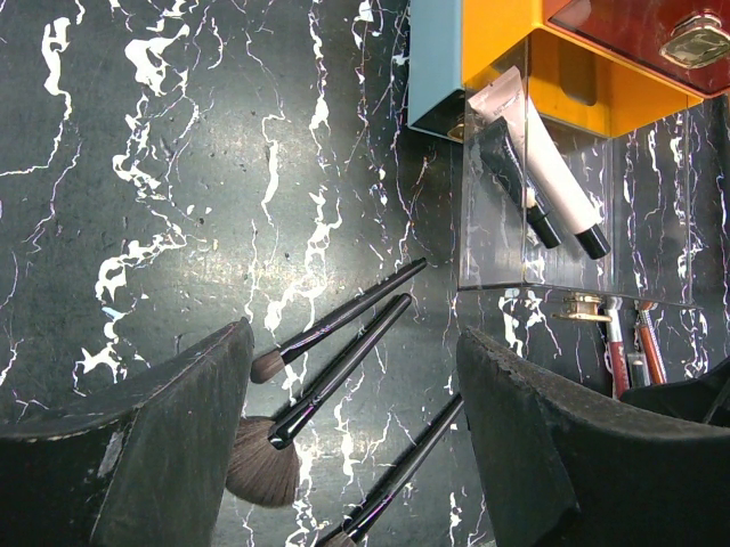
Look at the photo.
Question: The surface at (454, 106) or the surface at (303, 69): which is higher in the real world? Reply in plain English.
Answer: The surface at (454, 106) is higher.

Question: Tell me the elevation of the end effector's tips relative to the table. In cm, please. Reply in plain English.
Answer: The drop is 17.6 centimetres.

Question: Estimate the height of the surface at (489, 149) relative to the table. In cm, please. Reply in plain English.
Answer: It's 9.1 centimetres up.

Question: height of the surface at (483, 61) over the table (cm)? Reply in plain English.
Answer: It's 10.2 centimetres up.

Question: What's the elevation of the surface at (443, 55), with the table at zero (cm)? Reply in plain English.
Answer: Its height is 6.0 centimetres.

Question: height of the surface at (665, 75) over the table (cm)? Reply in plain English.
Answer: It's 15.3 centimetres up.

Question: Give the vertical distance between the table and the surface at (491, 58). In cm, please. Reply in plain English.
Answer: It's 11.0 centimetres up.

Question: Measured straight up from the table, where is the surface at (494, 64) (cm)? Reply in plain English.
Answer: Its height is 11.0 centimetres.

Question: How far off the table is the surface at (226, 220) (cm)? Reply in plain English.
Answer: It's 0.0 centimetres up.

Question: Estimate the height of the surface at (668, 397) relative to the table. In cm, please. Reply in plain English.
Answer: It's 7.1 centimetres up.

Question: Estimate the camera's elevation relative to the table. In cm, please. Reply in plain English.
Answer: It's 31.4 centimetres up.

